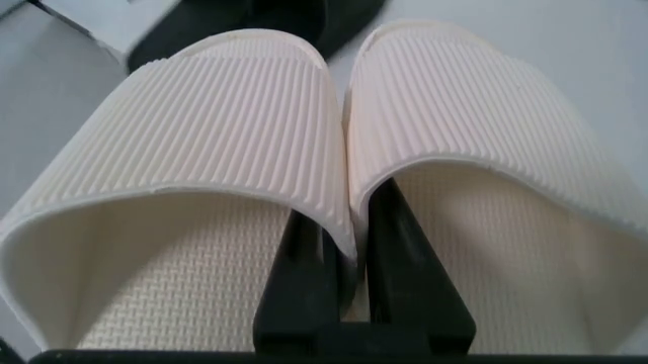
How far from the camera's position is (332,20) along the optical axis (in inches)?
14.04

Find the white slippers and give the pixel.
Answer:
(233, 131)
